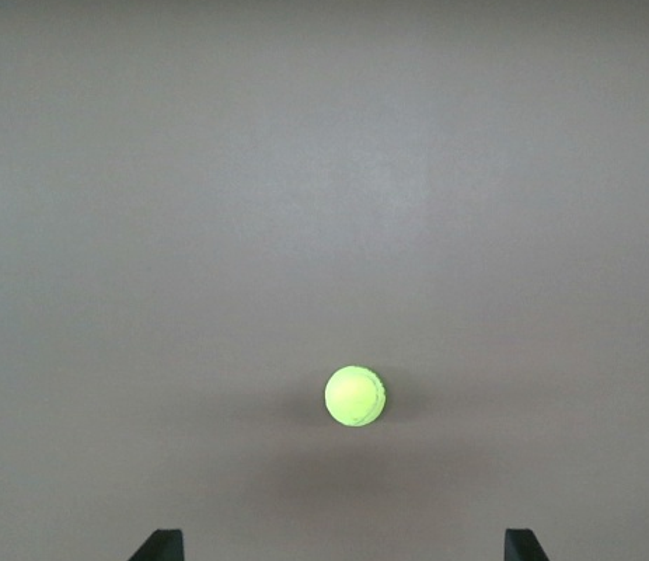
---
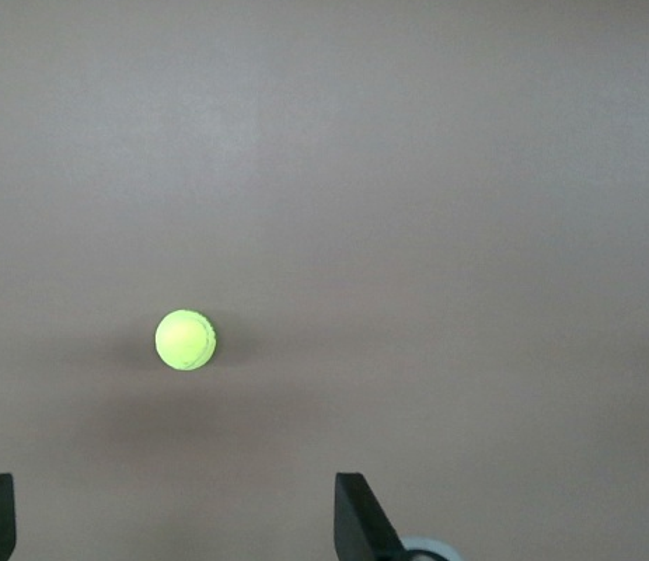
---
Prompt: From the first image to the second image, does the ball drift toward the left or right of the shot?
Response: Left.

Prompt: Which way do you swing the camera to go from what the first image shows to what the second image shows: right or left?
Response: Right.

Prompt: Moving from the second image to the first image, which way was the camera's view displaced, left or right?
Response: Left.

